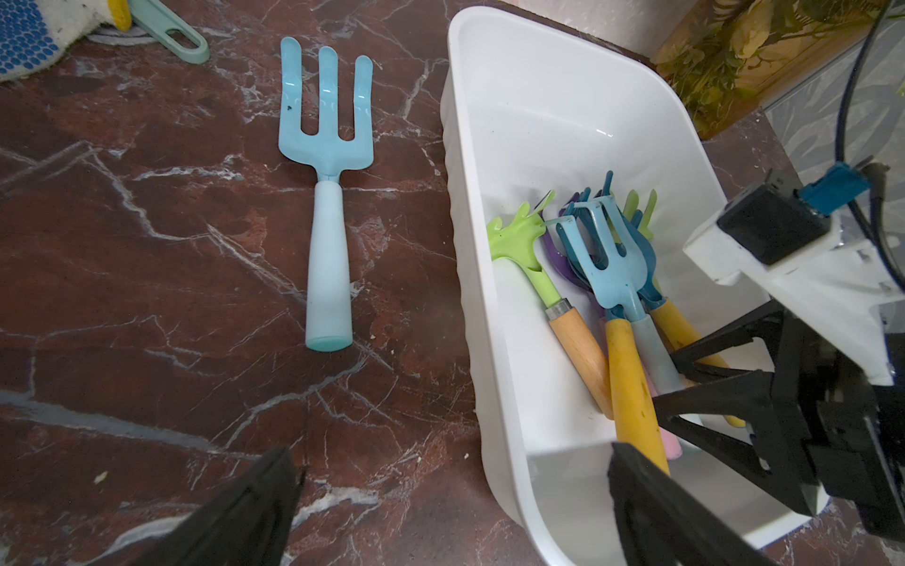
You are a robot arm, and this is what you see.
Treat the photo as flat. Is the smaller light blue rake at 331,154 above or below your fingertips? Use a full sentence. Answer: The smaller light blue rake at 331,154 appears above the fingertips in the photo.
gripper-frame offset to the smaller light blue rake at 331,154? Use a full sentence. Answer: Move the gripper 85 mm to the left, 61 mm up and 179 mm forward.
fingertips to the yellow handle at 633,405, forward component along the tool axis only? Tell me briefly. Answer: Around 84 mm to go.
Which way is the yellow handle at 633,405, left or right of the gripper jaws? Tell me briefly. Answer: My answer: right.
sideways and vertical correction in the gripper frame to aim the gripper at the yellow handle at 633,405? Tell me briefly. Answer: Shift 116 mm to the right and 69 mm down.
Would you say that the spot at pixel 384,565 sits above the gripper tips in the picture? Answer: No.
